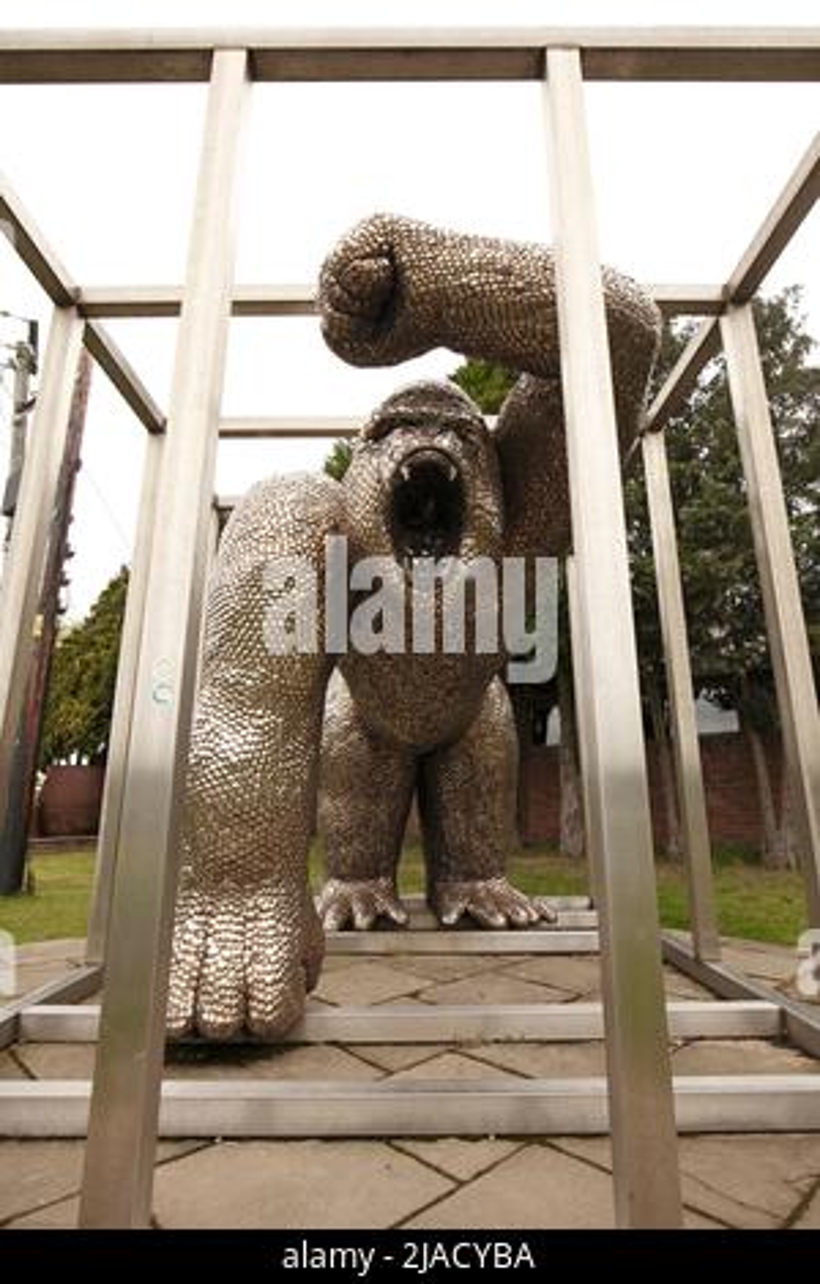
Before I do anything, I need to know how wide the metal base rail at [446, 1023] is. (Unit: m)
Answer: 0.140 m
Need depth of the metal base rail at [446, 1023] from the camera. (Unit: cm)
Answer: 445.6 cm
